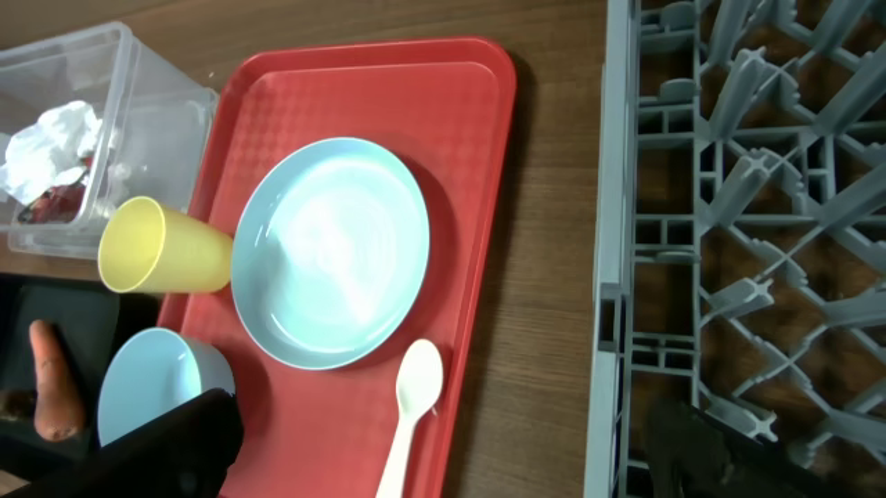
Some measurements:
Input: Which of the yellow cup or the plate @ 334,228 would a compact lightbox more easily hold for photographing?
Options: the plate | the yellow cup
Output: the yellow cup
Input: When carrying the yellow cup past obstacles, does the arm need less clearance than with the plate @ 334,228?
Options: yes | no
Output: yes
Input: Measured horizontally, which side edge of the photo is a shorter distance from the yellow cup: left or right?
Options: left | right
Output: left
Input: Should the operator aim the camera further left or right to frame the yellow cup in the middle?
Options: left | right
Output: left
